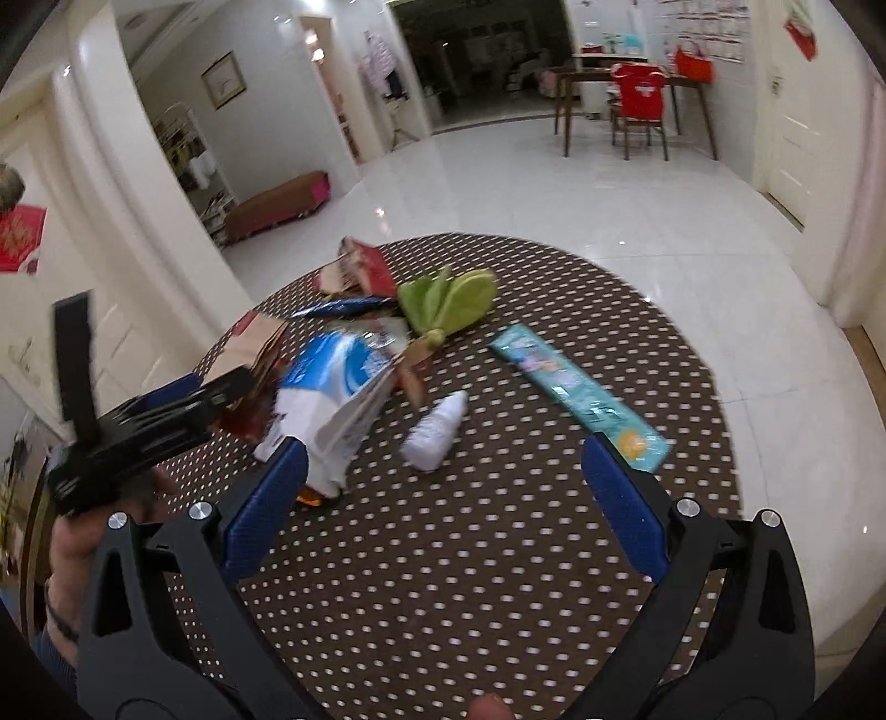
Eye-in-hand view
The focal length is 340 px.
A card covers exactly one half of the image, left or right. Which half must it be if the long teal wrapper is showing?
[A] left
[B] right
[A]
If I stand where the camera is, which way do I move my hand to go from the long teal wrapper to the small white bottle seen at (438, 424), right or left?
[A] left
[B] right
[A]
